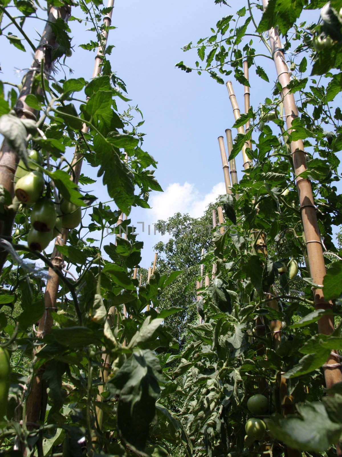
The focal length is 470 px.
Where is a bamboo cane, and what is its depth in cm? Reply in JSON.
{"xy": [246, 98], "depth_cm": 212.7}
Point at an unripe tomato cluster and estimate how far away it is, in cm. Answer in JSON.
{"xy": [42, 204], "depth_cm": 72.7}
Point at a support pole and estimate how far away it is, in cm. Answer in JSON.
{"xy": [236, 117], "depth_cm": 220.0}
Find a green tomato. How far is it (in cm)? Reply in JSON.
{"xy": [31, 163], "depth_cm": 72.1}
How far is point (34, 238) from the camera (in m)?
0.737
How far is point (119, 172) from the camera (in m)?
0.816
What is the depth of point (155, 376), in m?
0.646
